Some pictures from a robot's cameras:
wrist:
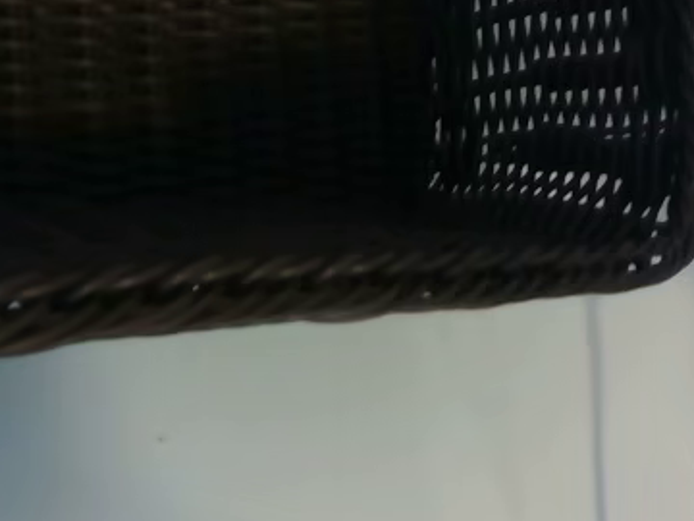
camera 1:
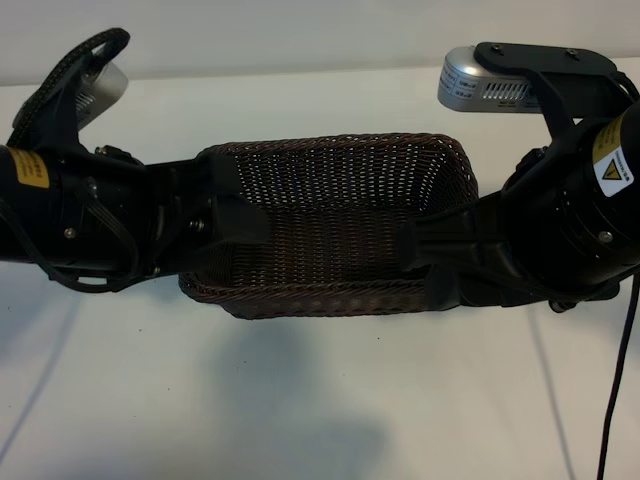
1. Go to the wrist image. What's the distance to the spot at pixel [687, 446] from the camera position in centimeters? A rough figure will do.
51cm
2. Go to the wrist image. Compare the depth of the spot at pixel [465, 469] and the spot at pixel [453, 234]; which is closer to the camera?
the spot at pixel [453, 234]
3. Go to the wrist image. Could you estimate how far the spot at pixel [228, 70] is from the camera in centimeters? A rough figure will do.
32cm
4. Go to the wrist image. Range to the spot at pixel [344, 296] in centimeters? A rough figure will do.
24cm
